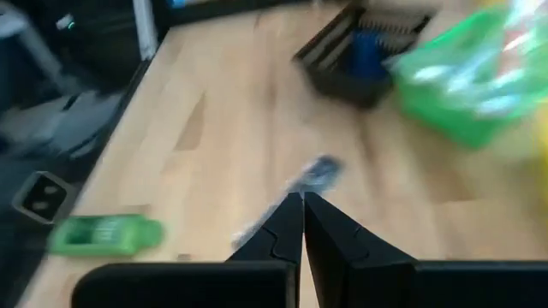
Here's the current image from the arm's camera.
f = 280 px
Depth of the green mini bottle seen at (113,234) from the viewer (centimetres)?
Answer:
25.1 centimetres
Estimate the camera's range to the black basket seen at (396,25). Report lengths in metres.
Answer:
0.369 metres
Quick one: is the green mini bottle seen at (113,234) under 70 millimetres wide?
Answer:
yep
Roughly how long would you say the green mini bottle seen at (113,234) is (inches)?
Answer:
4.0 inches
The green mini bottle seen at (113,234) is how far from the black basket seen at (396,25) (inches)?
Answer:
16.1 inches
